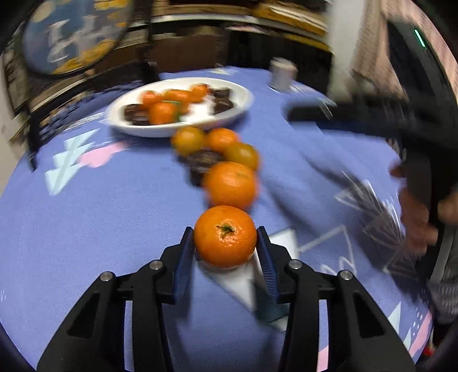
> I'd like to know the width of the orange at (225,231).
Around 1.6 in across.
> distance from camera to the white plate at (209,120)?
I'd say 8.0 in.
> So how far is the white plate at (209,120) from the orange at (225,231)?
About 5.9 in.
